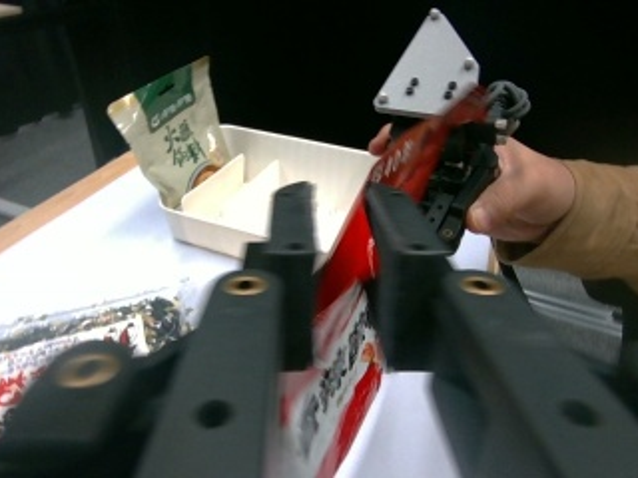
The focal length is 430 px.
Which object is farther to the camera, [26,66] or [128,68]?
[26,66]

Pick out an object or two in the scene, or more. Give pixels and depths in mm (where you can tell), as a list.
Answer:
- tray [286, 164]: 534 mm
- clear bag [36, 349]
- red packet [349, 349]: 123 mm
- pouch [176, 130]: 467 mm

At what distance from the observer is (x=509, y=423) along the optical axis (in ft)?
0.18

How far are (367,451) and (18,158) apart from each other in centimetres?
230.8

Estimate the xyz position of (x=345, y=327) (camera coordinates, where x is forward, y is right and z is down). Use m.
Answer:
(0.117, 0.007, 0.024)

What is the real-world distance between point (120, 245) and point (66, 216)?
10.8cm

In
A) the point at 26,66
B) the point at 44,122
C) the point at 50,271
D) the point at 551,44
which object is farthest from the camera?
the point at 44,122

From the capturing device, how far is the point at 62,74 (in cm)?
229.4

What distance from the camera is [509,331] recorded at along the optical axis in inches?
2.58

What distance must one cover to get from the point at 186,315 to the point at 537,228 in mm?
300

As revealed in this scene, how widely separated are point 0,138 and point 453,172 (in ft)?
8.47

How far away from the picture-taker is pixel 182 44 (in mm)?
1221

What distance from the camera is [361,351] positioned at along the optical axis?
13.4cm

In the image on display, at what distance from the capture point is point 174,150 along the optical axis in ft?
1.55

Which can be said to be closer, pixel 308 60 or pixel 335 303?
pixel 335 303

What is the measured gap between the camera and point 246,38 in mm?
903

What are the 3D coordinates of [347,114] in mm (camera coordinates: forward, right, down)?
(885, 58, -254)

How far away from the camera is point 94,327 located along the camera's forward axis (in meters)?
0.37
